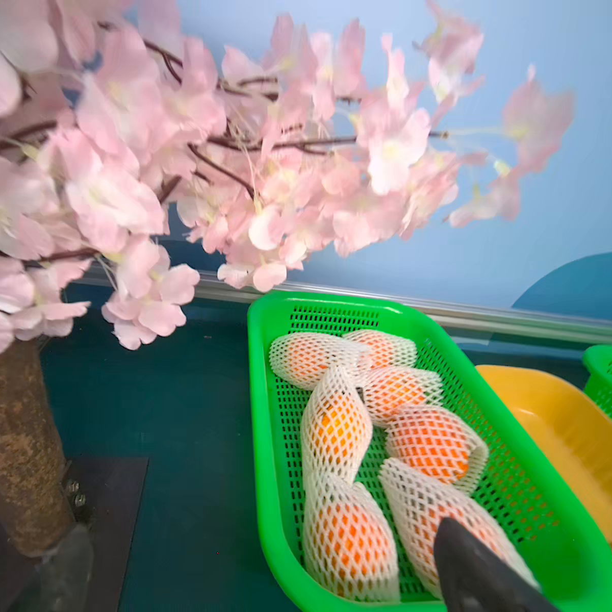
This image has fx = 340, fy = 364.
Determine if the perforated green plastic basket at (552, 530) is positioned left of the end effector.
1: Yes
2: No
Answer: 2
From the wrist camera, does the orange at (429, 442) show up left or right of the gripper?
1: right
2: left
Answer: 1
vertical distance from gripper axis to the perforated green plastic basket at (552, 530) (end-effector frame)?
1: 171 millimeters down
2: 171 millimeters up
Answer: 1
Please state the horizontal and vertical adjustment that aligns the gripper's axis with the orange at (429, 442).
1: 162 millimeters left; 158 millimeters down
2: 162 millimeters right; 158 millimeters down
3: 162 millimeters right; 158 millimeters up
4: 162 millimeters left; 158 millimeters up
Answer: 2
